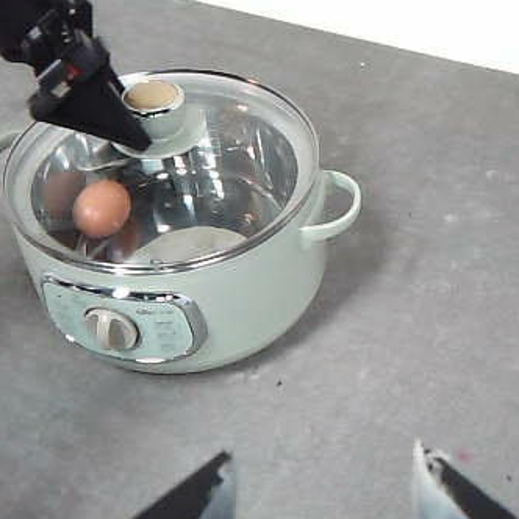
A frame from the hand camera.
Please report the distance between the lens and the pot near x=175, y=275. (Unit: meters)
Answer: 0.474 m
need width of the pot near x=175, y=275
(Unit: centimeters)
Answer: 23.4 cm
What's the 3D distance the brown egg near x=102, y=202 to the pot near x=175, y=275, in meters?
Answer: 0.155 m
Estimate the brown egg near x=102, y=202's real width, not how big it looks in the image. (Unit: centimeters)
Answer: 4.9 cm
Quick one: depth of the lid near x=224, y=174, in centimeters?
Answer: 61.4 cm
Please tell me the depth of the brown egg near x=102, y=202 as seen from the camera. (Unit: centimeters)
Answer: 58.4 cm
